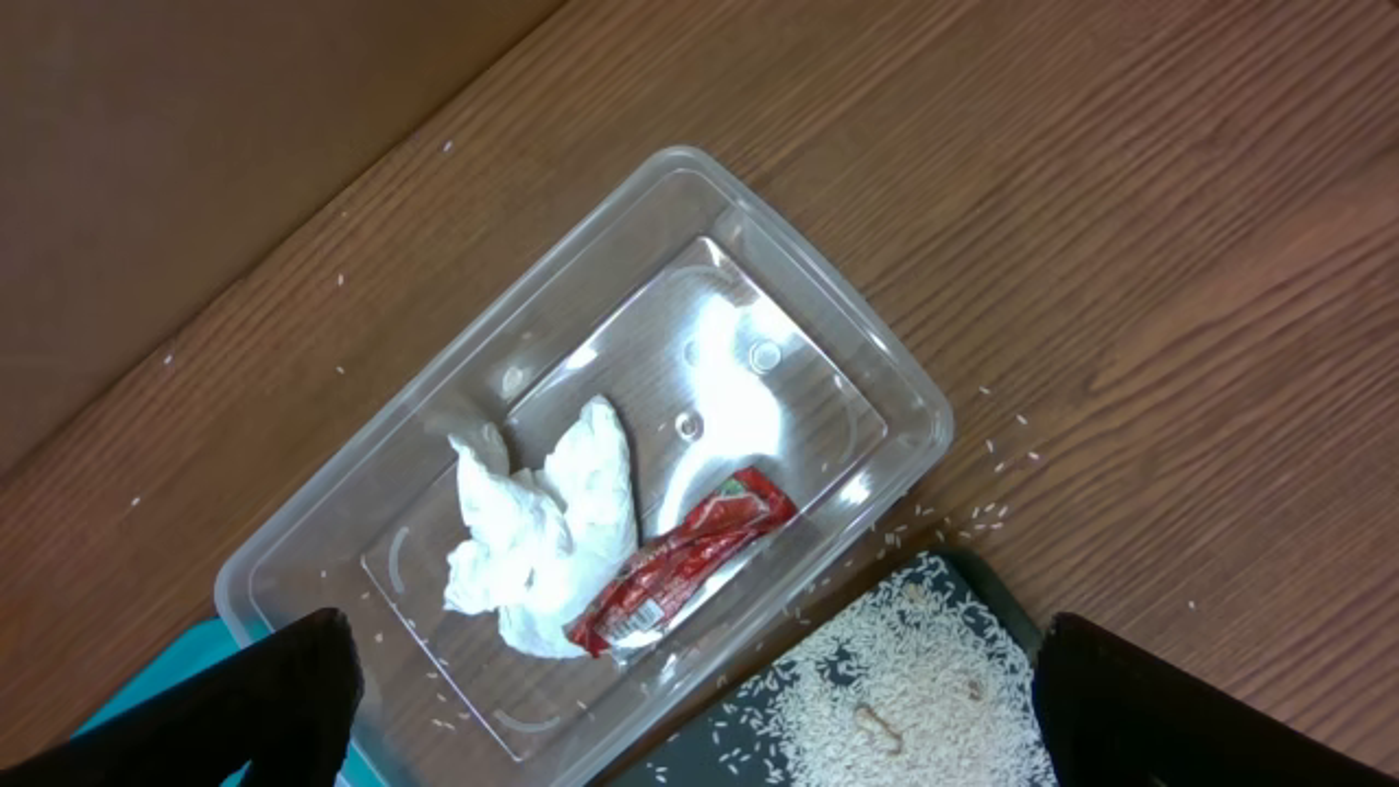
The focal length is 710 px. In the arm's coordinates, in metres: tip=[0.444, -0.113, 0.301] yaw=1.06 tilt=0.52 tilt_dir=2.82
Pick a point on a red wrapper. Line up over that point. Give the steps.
Red wrapper: pixel (746, 510)
Where the gripper would land: (754, 497)
Gap right in the image ≈ -0.005 m
Gap up in the image ≈ -0.007 m
Image right, in the arm's axes = (cos(yaw), sin(yaw)) = (cos(1.06), sin(1.06)) = (0.489, 0.872)
Image up, in the arm's axes = (-sin(yaw), cos(yaw)) = (-0.872, 0.489)
Move = gap right × image right + gap up × image up = -0.005 × (0.489, 0.872) + (-0.007) × (-0.872, 0.489) = (0.004, -0.008) m
Target = tip + move = (0.444, -0.113) + (0.004, -0.008) = (0.448, -0.121) m
Distance to move = √(0.004² + (-0.008)²) = 0.009 m
Lined up before the move (within 0.02 m)? 0.009 < 0.02, so yes
